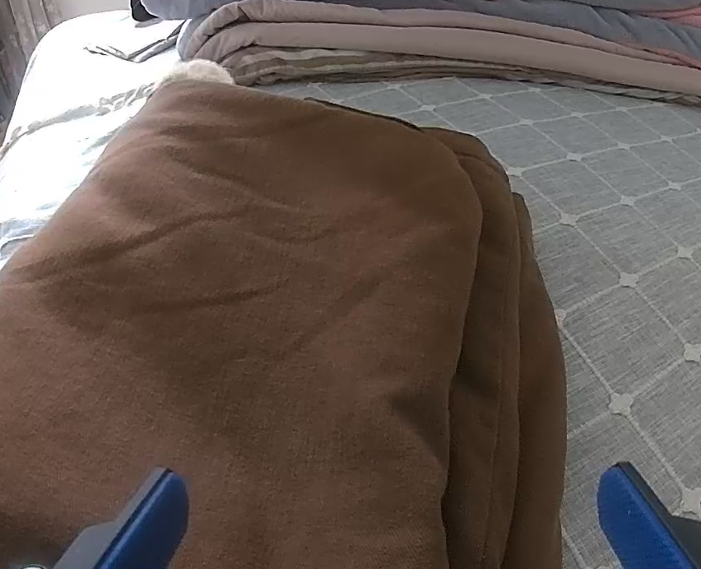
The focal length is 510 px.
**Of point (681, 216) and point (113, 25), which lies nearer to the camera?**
point (681, 216)

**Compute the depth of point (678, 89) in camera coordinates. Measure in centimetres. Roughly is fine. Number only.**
53

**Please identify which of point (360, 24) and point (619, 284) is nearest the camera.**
point (619, 284)

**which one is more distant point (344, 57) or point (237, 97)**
point (344, 57)

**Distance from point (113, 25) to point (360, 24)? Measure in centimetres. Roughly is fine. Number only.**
79

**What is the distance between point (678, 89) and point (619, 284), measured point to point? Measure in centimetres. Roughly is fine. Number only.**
41

